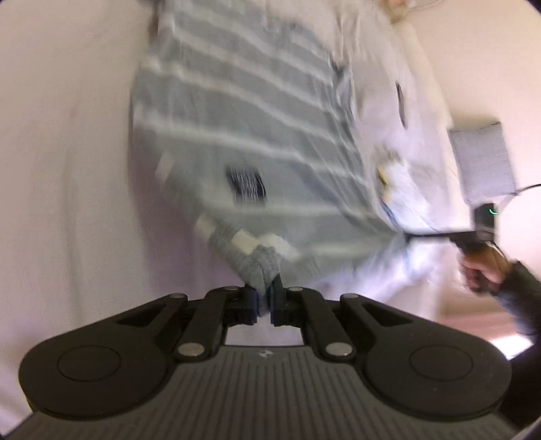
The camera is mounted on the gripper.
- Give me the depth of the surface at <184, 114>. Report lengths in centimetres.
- It's roughly 20.0 cm from the lens.
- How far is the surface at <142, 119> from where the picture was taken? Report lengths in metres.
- Somewhere near 0.178 m.
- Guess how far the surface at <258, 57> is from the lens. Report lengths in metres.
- That's 0.292 m.
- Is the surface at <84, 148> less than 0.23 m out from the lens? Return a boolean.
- True
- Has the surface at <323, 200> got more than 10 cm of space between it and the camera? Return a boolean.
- True
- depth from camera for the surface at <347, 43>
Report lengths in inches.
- 20.4 in.
